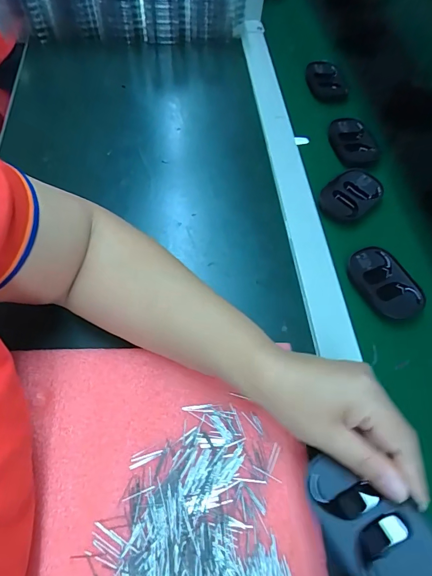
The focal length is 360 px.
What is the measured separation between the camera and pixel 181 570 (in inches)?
10.00

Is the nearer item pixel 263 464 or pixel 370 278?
pixel 263 464

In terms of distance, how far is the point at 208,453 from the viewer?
0.29 m

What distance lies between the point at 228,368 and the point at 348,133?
405 mm

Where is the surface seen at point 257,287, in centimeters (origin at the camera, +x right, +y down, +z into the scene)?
(4.4, 0.0, 38.4)

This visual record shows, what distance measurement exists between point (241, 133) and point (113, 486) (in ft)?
1.42

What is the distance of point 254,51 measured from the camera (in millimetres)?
629

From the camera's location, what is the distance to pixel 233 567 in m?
0.26

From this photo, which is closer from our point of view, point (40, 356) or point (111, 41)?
point (40, 356)

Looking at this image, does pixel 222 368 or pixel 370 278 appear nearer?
pixel 222 368

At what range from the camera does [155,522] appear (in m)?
0.27

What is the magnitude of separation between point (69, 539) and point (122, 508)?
40mm

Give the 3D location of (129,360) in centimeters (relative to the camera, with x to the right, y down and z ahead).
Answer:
(-7.8, 6.5, 32.8)

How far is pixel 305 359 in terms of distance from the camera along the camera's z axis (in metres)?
0.28

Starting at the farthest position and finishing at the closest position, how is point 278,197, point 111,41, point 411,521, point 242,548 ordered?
point 111,41, point 278,197, point 242,548, point 411,521

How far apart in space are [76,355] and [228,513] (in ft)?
0.60

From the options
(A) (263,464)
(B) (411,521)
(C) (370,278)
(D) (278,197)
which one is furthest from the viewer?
(D) (278,197)

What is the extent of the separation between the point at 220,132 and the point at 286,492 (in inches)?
17.07

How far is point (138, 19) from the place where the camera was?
55.9 centimetres

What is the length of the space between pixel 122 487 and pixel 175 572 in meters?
0.07

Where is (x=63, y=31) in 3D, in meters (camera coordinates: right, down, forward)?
(-0.243, -0.407, 0.574)

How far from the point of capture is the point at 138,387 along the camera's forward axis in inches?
12.48

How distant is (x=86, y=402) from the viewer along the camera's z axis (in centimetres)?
30.8
